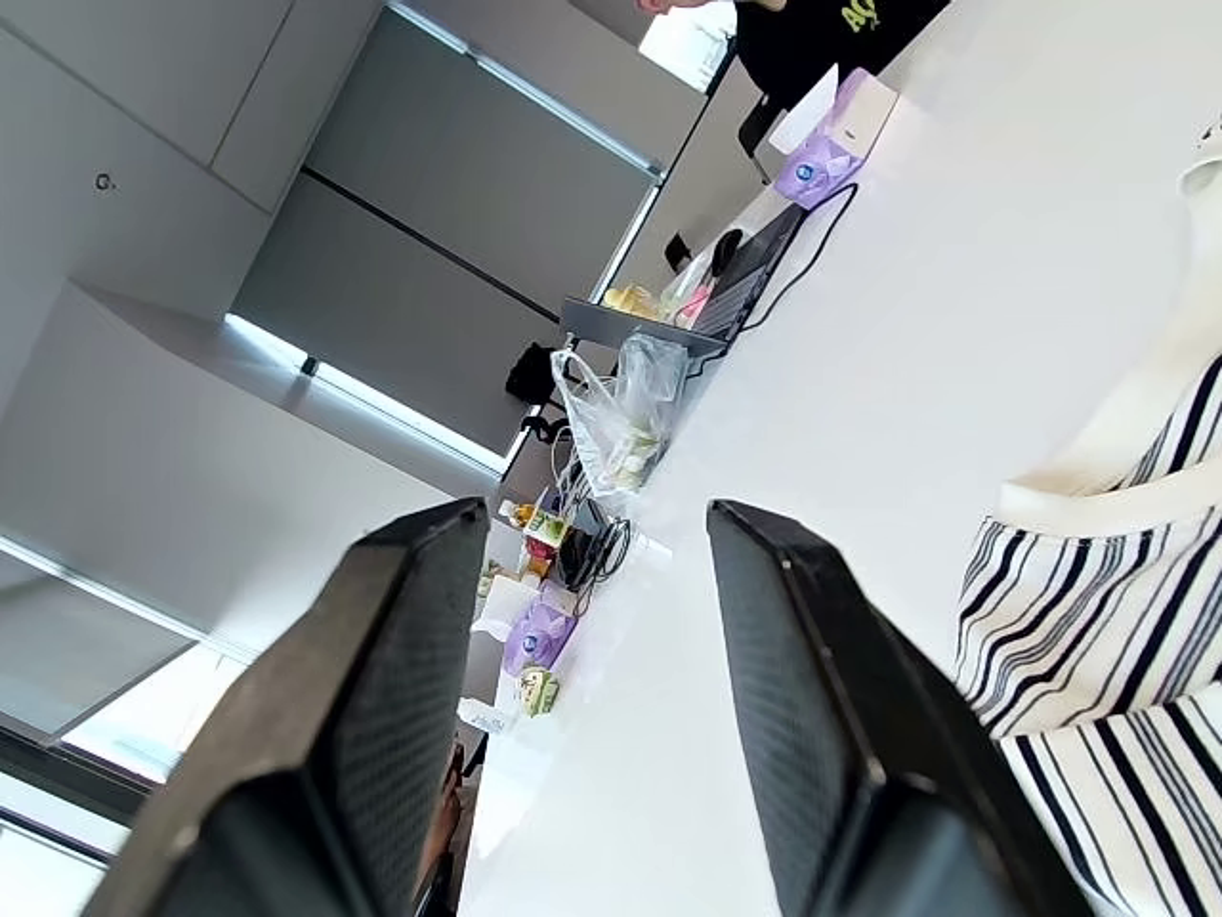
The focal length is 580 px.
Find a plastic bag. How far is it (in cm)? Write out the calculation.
Pixel: (621, 428)
Edge pixels: (573, 433), (679, 401)
Apparent size = sqrt((679 - 573)^2 + (433 - 401)^2) = 111 px
Real size ≈ 16.9 cm
Depth = focal length * real size / apparent size = 580 * 16.9 / 111 = 88.3 cm
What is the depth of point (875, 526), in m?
0.321
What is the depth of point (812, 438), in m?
0.440
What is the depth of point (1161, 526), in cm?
17.6
